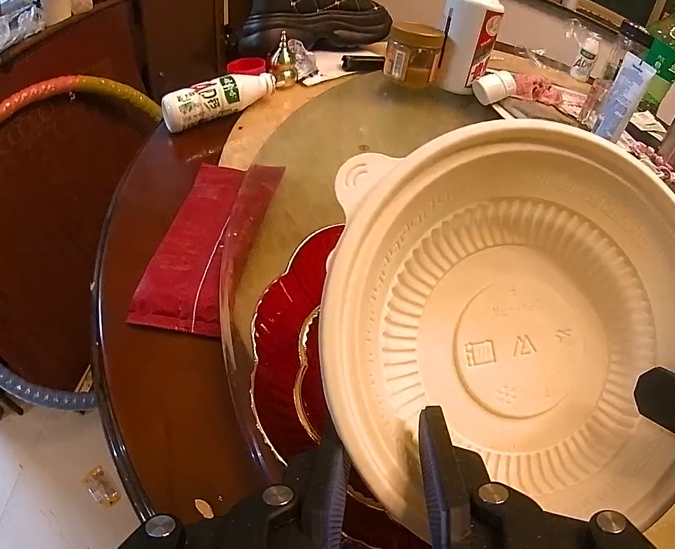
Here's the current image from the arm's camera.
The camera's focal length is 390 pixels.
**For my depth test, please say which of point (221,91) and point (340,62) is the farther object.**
Comparing how far point (221,91) and point (340,62) are from the camera, the farther is point (340,62).

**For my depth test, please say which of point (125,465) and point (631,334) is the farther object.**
Comparing how far point (125,465) and point (631,334) are from the camera, the farther is point (125,465).

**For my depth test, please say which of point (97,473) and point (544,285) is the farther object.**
Comparing how far point (97,473) and point (544,285) are from the camera, the farther is point (97,473).

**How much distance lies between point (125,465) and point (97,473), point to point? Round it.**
Taking depth into account, point (125,465) and point (97,473) are 86 cm apart.

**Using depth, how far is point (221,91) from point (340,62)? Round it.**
Going straight from point (221,91) to point (340,62) covers 23 cm.

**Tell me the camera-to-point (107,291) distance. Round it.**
The estimated depth of point (107,291) from the camera is 28 cm.

